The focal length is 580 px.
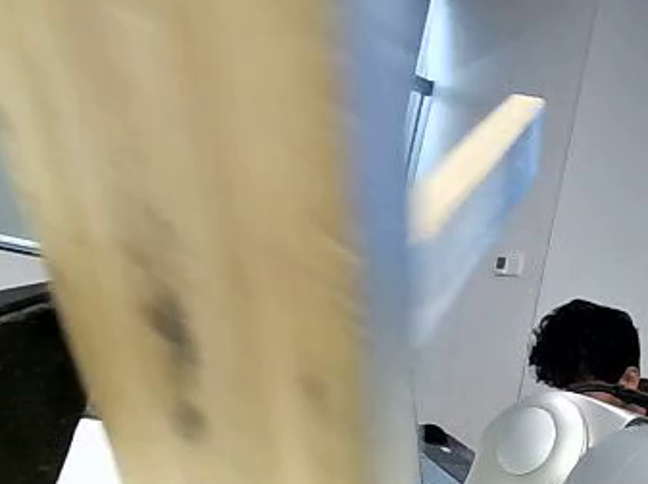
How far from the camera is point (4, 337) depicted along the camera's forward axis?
0.240 feet

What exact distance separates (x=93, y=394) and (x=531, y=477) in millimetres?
280

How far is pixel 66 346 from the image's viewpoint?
7.7 cm

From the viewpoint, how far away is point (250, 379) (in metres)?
0.073

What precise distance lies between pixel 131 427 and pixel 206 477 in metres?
0.011

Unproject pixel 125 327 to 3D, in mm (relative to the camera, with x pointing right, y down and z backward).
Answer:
(-24, 11, -77)

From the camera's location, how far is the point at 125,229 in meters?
0.072

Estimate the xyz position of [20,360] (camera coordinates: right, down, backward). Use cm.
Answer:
(-3.5, 1.4, -7.4)

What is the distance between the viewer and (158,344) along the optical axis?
0.076 meters

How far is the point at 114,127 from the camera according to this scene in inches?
2.69

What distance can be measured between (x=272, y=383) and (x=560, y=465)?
0.272m

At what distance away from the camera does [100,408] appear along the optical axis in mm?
77

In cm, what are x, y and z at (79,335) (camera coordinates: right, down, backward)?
(-2.9, 1.1, -7.6)

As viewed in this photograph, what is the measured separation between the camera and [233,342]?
0.236 ft

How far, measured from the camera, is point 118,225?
0.072 meters

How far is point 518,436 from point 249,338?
0.287m
